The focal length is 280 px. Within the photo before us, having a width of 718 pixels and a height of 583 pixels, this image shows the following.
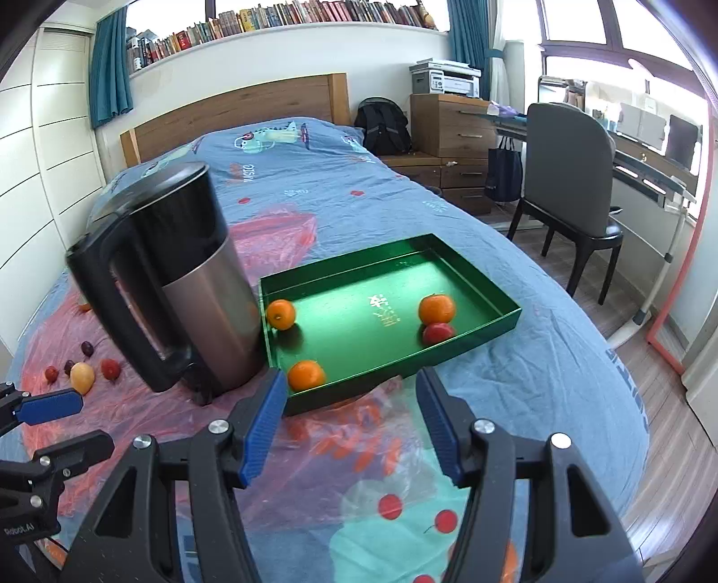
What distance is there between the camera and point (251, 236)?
0.550 metres

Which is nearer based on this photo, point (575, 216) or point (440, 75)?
point (575, 216)

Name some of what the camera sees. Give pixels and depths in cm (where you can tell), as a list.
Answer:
- green tray [475,334]: 28.1 cm
- wooden headboard [234,112]: 129.2 cm
- desk [648,170]
- big bed [313,189]: 81.3 cm
- grey chair [570,179]: 66.8 cm
- windows [597,27]

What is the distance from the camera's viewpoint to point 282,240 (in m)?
0.526

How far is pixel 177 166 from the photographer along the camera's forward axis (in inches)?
8.38

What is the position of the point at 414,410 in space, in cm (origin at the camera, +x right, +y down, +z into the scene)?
(6.0, 10.3, 24.3)

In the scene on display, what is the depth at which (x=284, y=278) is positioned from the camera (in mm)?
409

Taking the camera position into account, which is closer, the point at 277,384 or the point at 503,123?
the point at 277,384

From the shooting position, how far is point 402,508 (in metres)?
0.177

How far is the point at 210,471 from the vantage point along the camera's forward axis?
56 millimetres

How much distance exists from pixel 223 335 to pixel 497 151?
1642 millimetres

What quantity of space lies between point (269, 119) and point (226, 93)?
0.347 m

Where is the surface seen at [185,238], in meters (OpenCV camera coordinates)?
(-0.135, -0.051, 0.193)

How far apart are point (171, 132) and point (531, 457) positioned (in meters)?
2.012

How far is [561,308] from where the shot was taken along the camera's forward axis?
31.4 cm

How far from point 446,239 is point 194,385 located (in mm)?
471

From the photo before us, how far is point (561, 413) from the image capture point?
202mm
